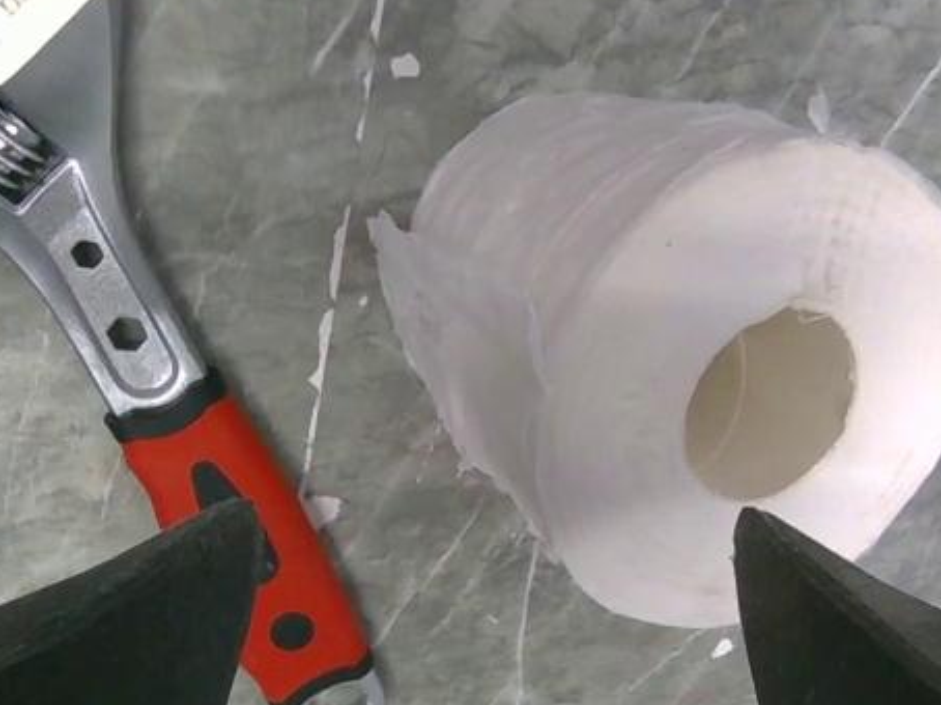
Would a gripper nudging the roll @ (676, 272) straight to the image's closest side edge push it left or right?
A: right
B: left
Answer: A
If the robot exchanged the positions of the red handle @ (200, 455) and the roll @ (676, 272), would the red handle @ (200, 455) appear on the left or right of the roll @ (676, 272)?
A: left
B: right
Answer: B
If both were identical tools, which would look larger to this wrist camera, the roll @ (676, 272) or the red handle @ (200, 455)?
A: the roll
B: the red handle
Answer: A
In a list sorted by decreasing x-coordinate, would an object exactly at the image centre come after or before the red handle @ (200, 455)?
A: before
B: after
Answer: A
